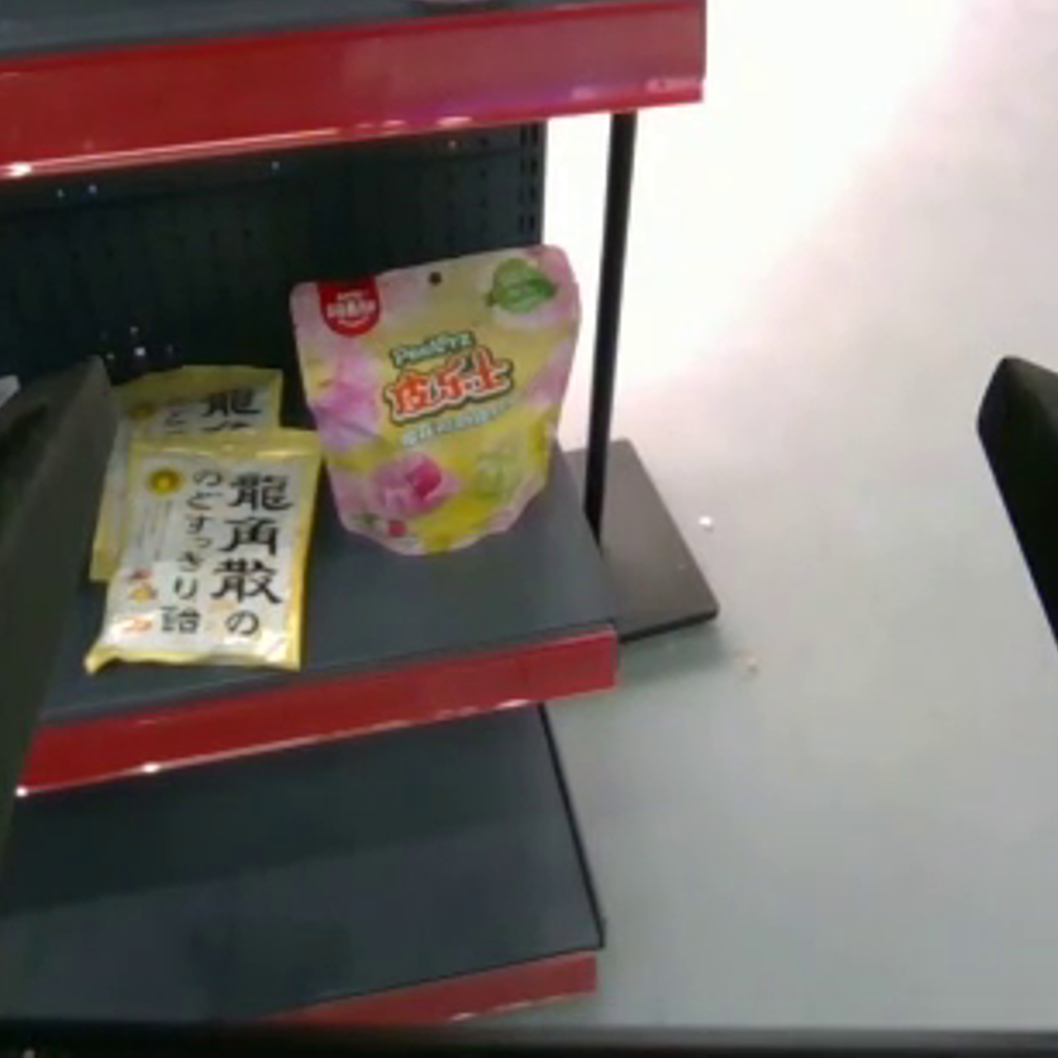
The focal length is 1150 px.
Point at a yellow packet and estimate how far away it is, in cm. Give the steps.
Position in the image: (208, 577)
Edge pixels: (125, 544), (304, 561)
Span in the image = √((304 - 125)² + (561 - 544)²) = 180 px
Actual span ≈ 11.9 cm
Distance = focal length · actual span / span in the image = 1150 · 11.9 / 180 = 76.0 cm
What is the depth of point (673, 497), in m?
1.685
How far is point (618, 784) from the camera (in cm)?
136.1
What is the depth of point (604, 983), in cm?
120.4
